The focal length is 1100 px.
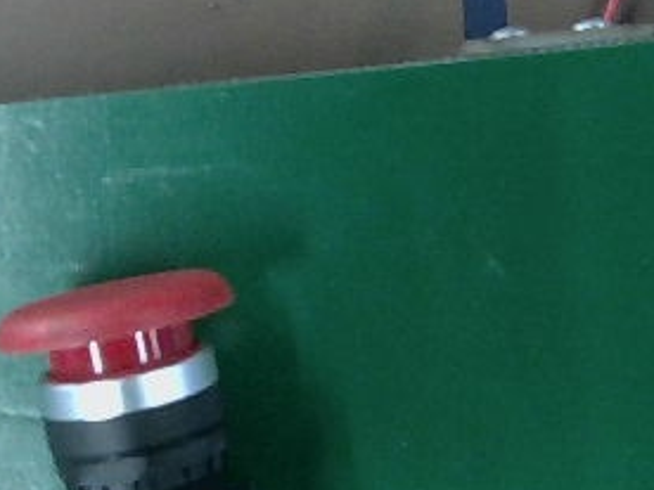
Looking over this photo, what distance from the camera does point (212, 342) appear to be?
19.7cm

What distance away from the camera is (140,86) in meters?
0.267

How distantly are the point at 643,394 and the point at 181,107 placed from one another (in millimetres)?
96

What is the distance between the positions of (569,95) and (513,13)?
76mm

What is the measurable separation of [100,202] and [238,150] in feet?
0.087

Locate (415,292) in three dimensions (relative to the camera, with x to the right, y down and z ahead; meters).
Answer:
(0.016, 0.008, 0.196)

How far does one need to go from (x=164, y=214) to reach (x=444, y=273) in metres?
0.051

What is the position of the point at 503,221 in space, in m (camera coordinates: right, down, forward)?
(0.031, -0.004, 0.196)

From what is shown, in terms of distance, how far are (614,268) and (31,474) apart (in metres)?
0.111

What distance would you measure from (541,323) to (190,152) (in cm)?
6.9

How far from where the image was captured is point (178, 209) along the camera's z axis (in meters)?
0.197

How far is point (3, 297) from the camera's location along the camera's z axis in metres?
0.198

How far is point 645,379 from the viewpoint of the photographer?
19.6cm

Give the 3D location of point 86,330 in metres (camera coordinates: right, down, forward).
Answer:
(-0.039, 0.014, 0.176)

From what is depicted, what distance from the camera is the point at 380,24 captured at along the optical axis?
0.873 ft

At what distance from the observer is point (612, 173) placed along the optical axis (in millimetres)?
195

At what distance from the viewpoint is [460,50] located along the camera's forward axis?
0.870ft

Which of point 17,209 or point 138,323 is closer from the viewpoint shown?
point 138,323

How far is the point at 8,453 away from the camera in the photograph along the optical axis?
7.80 inches

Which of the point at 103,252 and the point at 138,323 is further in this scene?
the point at 103,252
